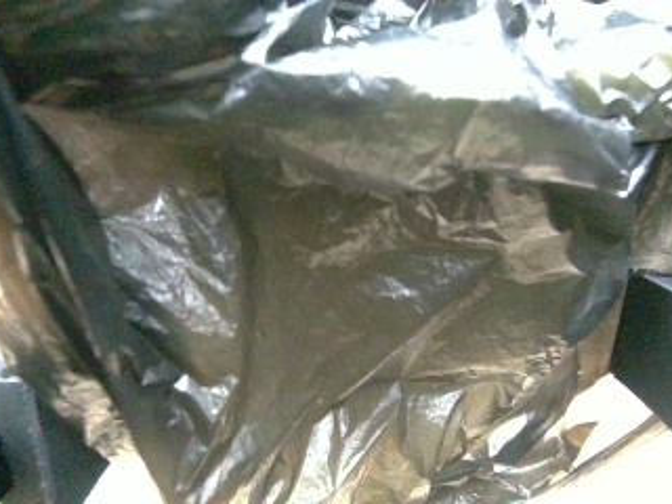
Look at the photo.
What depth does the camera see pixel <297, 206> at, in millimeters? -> 77
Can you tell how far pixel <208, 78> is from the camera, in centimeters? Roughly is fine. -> 7
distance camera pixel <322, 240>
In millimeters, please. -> 78
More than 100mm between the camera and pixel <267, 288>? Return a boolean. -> false
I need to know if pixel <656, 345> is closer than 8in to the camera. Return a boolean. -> true
